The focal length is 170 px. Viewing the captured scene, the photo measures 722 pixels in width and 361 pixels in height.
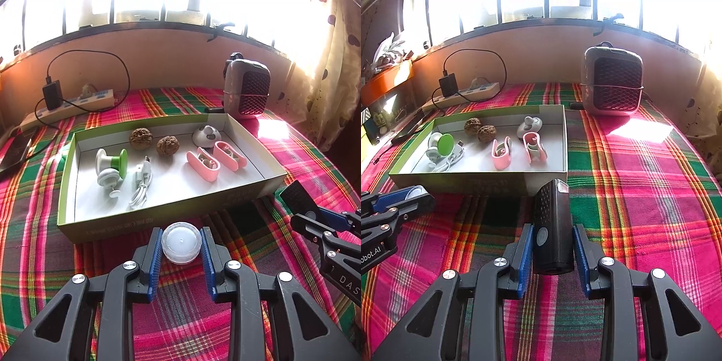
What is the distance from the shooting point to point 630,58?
0.205 m

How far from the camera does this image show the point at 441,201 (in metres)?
0.176

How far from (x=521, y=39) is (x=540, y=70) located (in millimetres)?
117

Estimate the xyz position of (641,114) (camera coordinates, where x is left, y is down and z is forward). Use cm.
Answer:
(-21.7, -14.8, 30.8)

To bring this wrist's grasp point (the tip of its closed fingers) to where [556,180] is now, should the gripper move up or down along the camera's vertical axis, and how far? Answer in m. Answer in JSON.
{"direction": "up", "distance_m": 0.041}

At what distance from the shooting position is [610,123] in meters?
0.271

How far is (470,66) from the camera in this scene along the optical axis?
0.438 m

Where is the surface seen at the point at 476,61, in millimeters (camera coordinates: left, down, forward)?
(217, -387, 426)

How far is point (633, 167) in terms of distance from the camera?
0.635ft

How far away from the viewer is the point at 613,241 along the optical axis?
0.132 metres

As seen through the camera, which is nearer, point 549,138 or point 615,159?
point 615,159

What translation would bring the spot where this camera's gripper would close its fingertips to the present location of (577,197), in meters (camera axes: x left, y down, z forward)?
(-0.027, -0.024, 0.040)

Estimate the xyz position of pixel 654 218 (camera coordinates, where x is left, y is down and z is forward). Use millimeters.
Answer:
(-112, 38, 141)

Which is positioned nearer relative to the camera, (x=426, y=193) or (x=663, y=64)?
(x=426, y=193)

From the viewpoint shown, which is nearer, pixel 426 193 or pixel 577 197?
pixel 426 193

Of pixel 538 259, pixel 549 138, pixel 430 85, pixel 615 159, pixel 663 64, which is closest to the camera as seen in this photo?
pixel 538 259

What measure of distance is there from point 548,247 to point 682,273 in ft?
0.428

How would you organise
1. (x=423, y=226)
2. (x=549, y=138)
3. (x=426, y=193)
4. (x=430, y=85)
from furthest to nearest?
(x=430, y=85) > (x=549, y=138) > (x=423, y=226) > (x=426, y=193)

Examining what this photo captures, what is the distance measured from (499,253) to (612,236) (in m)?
0.099

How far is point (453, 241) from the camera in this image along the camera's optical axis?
14.2 centimetres

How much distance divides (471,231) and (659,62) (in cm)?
62.9

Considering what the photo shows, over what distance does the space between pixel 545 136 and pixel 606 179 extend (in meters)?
0.109

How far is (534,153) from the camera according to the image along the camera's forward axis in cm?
19.8

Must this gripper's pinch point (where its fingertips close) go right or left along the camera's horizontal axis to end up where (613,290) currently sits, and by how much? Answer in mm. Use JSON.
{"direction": "right", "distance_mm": 20}

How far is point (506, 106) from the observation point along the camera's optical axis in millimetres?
345

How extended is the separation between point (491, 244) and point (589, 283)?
0.325 ft

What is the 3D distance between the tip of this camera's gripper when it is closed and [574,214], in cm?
3.6
